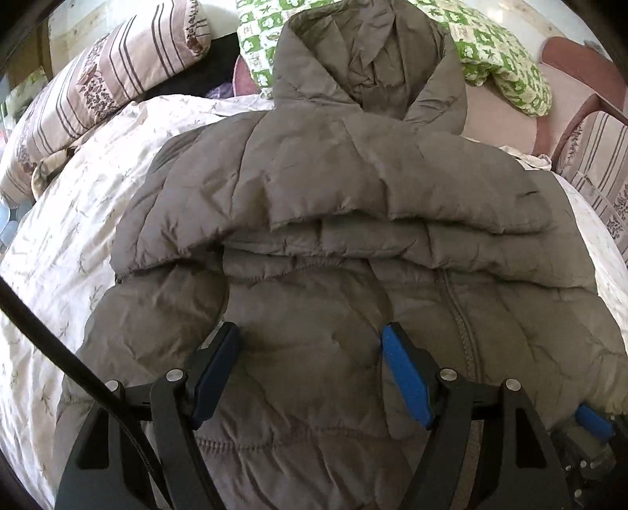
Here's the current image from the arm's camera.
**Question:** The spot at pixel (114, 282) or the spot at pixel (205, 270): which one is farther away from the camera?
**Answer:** The spot at pixel (114, 282) is the farther one.

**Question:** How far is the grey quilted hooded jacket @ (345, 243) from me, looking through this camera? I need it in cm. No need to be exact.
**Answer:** 14 cm.

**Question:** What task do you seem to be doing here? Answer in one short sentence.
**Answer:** I seem to be folding or arranging a piece of clothing.

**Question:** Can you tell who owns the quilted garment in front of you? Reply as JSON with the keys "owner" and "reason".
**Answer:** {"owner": null, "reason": "I can't tell who owns it from the photo."}

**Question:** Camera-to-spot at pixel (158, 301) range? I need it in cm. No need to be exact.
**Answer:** That's 12 cm.

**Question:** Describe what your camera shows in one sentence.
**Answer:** A grey-brown quilted jacket with a hood or high collar lies on a pale patterned sheet, with striped and green-and-white patterned cushions behind it and black gripper fingers with blue pads in front.

